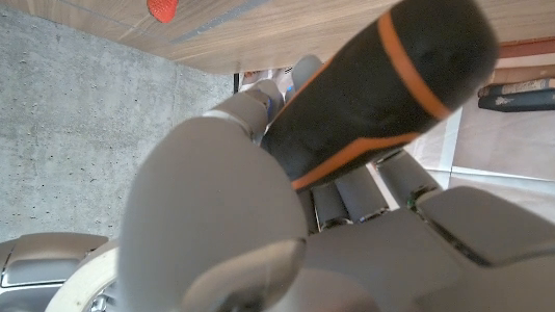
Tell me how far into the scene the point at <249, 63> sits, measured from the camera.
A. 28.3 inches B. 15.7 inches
A
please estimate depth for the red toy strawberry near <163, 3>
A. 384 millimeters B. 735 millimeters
A
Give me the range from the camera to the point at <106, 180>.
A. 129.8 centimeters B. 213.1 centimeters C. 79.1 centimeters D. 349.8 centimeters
C
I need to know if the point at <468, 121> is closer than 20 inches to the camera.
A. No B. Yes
B
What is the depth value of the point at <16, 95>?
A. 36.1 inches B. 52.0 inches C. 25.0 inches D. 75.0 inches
C
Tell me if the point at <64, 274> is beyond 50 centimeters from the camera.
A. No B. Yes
A
